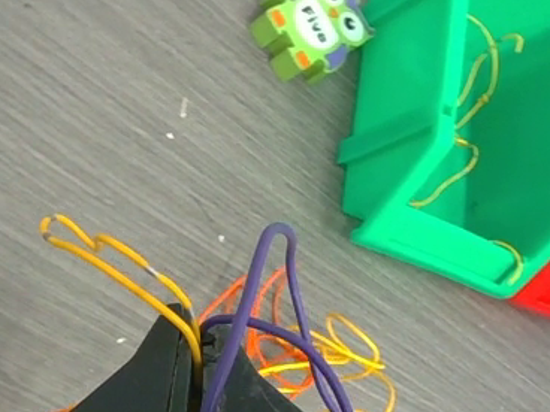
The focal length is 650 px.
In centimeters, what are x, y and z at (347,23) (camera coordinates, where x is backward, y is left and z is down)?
(-37.9, -3.9, -10.3)

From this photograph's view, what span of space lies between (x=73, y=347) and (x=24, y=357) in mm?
21

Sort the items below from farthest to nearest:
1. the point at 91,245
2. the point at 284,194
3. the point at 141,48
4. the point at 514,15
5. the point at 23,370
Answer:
the point at 514,15, the point at 284,194, the point at 141,48, the point at 91,245, the point at 23,370

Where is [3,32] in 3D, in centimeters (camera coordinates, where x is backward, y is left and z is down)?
(-27.6, 11.8, -7.6)

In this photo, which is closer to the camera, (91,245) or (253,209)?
(91,245)

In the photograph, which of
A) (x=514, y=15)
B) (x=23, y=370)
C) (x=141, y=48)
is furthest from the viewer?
(x=514, y=15)

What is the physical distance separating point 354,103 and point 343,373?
15.9cm

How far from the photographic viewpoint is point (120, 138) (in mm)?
298

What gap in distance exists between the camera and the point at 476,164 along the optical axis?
434 mm

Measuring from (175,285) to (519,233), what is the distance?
0.690ft

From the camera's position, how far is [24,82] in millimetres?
276

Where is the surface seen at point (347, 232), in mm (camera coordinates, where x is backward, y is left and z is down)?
(-369, -40, 15)

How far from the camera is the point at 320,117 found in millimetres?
376

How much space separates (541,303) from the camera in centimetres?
40.2

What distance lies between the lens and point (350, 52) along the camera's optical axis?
40.2 centimetres

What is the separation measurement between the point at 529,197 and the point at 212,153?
19.2 cm

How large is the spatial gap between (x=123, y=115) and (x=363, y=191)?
133 mm

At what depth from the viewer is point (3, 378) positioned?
0.24 meters

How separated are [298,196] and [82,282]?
13.1cm

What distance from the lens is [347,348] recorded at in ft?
1.14

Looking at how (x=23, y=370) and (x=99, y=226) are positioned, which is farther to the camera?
(x=99, y=226)

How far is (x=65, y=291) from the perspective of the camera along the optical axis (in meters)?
0.27

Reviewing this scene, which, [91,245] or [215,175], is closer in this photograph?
[91,245]
